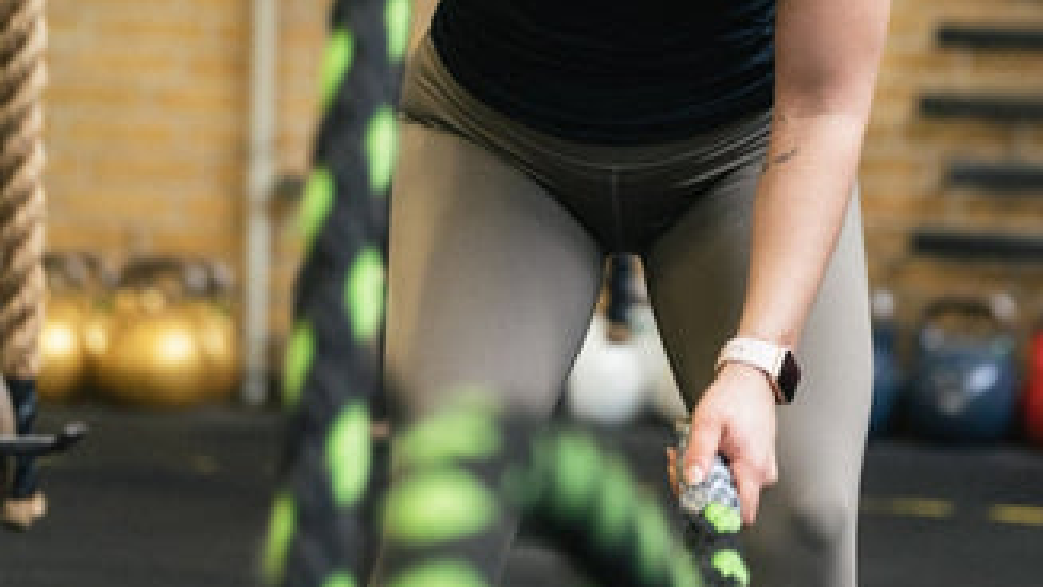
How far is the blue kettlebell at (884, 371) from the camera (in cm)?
810.3
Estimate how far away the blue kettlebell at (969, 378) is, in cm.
805.0
